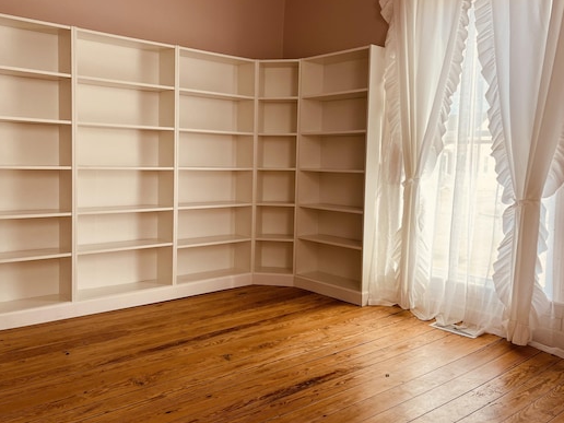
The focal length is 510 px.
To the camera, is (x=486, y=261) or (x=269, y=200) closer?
(x=486, y=261)

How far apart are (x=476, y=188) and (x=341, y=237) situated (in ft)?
4.46

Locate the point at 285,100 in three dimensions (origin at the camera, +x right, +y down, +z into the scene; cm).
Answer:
(4, -99, 454)

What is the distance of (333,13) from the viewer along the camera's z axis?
4.55 metres

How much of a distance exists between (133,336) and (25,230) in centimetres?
114

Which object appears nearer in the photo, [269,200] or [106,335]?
[106,335]

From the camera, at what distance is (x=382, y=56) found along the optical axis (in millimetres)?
3951

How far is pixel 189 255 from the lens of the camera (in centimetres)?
452

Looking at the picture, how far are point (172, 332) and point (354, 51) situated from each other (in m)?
2.52

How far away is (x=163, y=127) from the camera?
3988 millimetres

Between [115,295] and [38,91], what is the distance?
5.11ft

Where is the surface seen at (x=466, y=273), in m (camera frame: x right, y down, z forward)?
(1.27, 0.43, 3.52)

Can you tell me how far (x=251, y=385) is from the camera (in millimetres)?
2632

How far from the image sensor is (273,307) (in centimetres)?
397

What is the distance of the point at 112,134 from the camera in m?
3.98

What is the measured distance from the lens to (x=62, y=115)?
12.0ft

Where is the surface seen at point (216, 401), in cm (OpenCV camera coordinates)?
(-31, 89, 245)

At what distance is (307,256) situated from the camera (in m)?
4.65

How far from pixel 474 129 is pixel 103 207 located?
2.78 metres

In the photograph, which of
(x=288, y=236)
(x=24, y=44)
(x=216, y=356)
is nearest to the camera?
(x=216, y=356)

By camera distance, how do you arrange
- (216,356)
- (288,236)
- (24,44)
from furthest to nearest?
(288,236)
(24,44)
(216,356)

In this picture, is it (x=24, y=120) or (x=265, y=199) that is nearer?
(x=24, y=120)

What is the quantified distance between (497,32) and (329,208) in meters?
1.81
